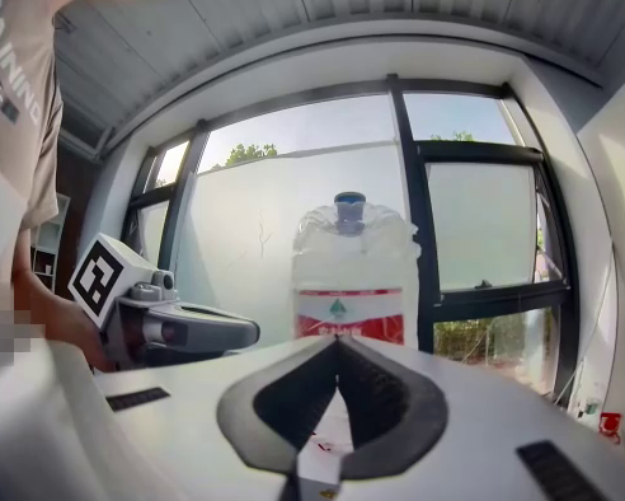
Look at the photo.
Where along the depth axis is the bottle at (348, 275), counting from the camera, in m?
~0.281 m
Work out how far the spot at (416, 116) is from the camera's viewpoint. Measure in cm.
~98.7 cm
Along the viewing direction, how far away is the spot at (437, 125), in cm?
~93.7 cm
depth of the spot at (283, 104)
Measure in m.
~1.271 m
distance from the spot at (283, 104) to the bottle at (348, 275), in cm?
~155.4 cm
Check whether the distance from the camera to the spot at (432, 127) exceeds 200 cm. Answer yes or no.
No
